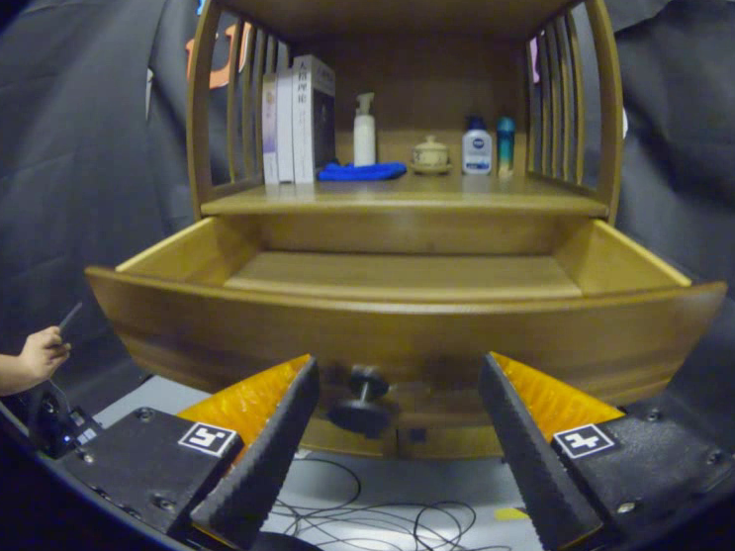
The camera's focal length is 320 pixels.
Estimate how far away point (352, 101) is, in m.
0.630
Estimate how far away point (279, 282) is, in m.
0.408
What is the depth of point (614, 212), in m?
0.330
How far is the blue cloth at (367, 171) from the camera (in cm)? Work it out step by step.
Actual span ≈ 16.1 cm
Opposite edges: (319, 172), (405, 171)
Span in pixels = √((405 − 319)² + (172 − 171)²) = 86 px
Depth = focal length × actual span ÷ span in pixels = 320 × 16.1 ÷ 86 = 59.9 cm
